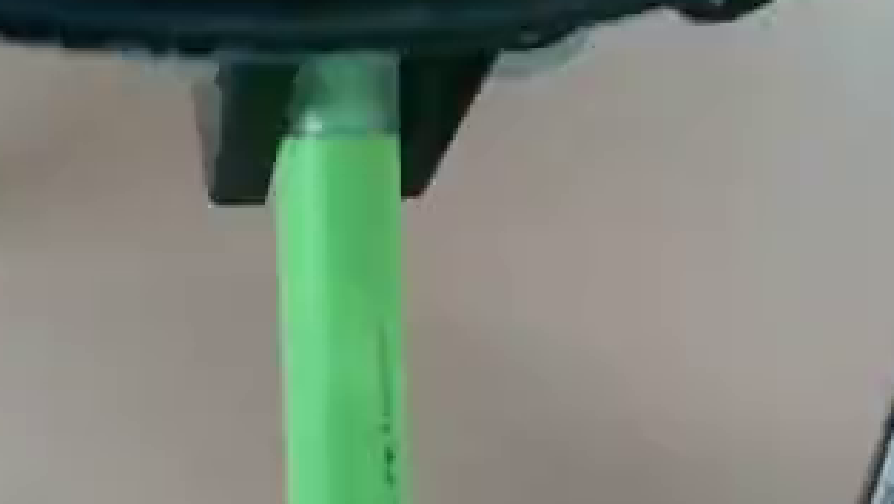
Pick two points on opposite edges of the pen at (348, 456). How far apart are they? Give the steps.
Physical size ≈ 1.5 cm
Endpoints: (285, 458), (405, 455)
Apparent size = sqrt((405 - 285)^2 + (458 - 455)^2) = 120 px
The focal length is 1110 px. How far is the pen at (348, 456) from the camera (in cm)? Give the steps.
Distance from the camera = focal length * physical size / apparent size = 1110 * 1.5 / 120 = 13.9 cm
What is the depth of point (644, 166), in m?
0.54
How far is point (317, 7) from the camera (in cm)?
8.1
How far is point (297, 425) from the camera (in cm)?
13.9
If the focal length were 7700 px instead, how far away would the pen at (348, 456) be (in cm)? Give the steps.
Distance from the camera = focal length * physical size / apparent size = 7700 * 1.5 / 120 = 96.2 cm
